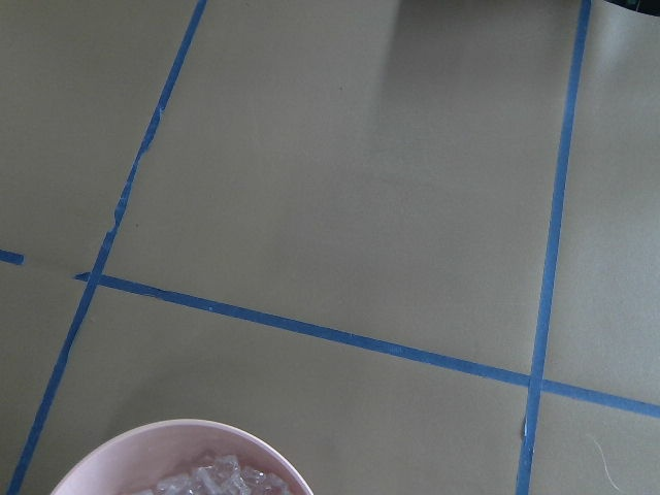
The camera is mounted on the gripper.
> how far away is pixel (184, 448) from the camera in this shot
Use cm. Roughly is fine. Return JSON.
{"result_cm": 35}
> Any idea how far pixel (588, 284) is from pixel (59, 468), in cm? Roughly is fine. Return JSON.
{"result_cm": 48}
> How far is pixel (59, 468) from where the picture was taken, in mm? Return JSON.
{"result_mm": 394}
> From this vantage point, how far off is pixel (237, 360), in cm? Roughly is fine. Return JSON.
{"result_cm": 41}
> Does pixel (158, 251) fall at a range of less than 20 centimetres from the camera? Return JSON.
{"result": false}
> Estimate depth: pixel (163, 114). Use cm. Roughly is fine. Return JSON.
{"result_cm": 48}
